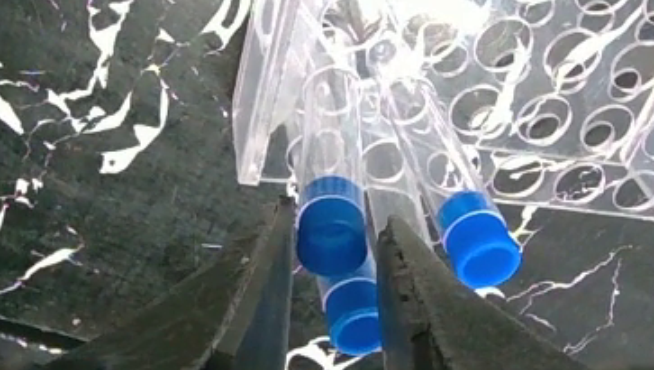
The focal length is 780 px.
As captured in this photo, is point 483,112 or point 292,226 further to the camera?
point 483,112

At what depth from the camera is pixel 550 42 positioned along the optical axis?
8.75 inches

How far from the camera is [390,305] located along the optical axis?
119 millimetres

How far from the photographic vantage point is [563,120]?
0.789ft

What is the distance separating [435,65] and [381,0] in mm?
29

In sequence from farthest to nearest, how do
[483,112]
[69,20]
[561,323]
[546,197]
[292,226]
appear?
[561,323] → [546,197] → [483,112] → [69,20] → [292,226]

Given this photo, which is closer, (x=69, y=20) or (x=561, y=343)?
(x=69, y=20)

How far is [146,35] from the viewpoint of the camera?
0.672 feet

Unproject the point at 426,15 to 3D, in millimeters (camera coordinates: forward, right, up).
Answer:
(208, 27, 46)

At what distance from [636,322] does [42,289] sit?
223 mm

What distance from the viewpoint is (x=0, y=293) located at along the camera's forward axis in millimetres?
255

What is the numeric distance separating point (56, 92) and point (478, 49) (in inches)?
4.64

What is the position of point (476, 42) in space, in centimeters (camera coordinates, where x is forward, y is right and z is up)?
(21.8, 4.3, 4.1)

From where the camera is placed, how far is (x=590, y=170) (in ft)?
0.84

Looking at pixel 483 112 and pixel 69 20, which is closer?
pixel 69 20

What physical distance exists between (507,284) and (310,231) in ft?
0.53

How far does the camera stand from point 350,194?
0.498ft

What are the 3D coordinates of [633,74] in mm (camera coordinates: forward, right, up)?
(233, 94, 34)

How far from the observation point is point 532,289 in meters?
0.29

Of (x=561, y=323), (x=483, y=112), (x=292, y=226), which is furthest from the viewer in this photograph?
(x=561, y=323)

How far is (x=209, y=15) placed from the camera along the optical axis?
0.20 meters

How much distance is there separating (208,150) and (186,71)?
2.8 cm

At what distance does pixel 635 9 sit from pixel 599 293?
4.74 inches
